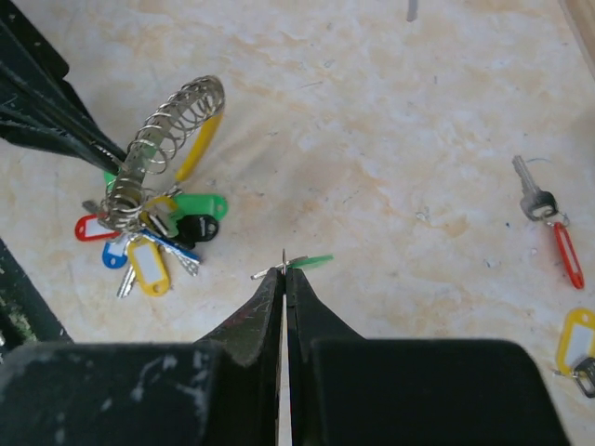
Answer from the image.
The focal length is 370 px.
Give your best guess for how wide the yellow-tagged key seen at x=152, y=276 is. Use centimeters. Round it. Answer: ~2cm
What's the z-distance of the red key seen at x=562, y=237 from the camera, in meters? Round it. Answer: ~0.26m
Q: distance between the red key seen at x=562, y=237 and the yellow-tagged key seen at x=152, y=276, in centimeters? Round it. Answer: ~31cm
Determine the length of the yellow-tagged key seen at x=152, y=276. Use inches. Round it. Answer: ~2in
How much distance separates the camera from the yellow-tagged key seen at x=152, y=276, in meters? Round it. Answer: ~0.29m
